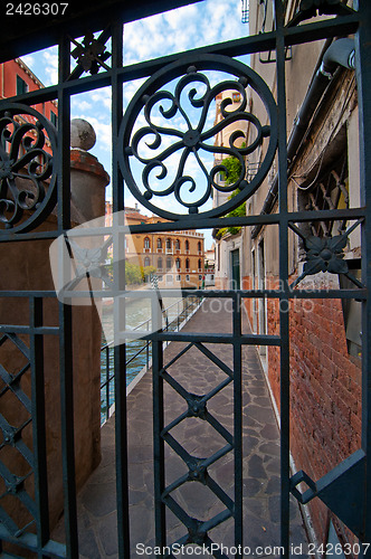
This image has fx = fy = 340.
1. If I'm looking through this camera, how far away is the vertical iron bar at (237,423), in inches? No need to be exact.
Around 31 in.
